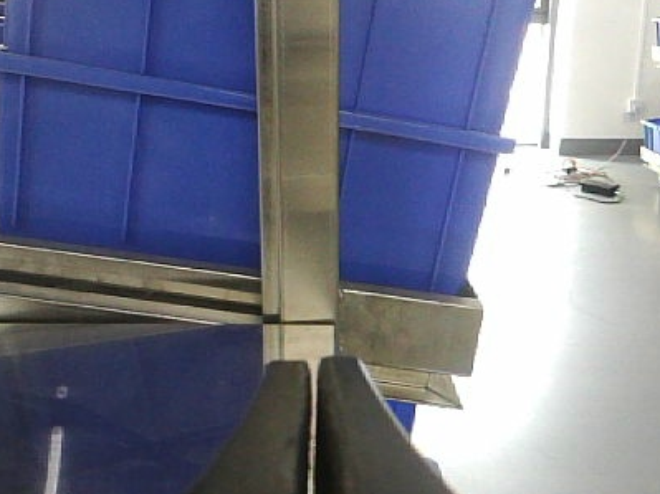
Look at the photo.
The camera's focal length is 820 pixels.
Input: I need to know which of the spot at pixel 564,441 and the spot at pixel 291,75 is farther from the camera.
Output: the spot at pixel 564,441
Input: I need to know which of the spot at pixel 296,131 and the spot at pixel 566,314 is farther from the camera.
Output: the spot at pixel 566,314
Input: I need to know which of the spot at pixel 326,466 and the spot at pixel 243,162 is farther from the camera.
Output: the spot at pixel 243,162
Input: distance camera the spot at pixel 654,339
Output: about 259.3 centimeters
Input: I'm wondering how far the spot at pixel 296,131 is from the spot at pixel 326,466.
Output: about 53.7 centimeters
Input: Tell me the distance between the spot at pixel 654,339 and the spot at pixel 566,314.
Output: about 28.8 centimeters
